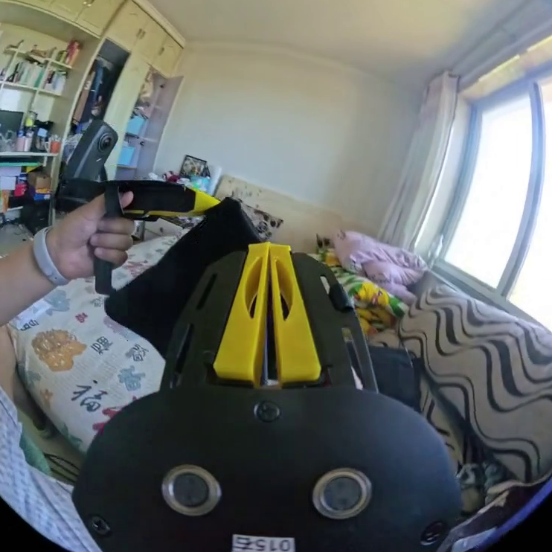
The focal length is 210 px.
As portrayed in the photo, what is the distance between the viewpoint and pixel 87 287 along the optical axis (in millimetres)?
666

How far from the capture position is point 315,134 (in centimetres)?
176.2

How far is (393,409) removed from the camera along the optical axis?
47 millimetres

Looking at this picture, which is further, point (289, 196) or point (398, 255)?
point (289, 196)

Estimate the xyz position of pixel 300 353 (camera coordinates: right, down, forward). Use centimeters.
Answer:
(0.8, 2.6, 6.7)

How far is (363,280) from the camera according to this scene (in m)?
1.068

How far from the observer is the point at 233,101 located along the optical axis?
1752 millimetres

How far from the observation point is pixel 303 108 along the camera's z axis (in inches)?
66.22

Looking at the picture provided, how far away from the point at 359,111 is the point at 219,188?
169.4 centimetres

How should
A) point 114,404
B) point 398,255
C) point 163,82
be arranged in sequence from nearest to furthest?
point 114,404 < point 398,255 < point 163,82

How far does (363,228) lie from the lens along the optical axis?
198.9cm

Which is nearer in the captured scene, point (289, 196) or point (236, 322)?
point (236, 322)

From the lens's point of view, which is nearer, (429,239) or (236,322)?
(236,322)

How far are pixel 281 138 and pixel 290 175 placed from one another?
1.309ft

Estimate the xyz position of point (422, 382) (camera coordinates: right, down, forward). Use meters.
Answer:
(0.508, 0.389, 0.587)

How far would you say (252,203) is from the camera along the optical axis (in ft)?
6.838

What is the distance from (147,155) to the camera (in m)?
2.097

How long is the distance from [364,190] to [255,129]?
1.291m

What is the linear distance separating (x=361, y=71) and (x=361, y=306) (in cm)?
228.7

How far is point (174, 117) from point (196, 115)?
31.6cm

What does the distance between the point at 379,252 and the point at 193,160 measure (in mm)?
2128

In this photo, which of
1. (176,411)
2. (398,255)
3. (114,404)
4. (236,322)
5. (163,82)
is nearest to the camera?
(176,411)

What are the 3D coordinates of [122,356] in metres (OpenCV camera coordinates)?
(-0.462, 0.259, 0.518)
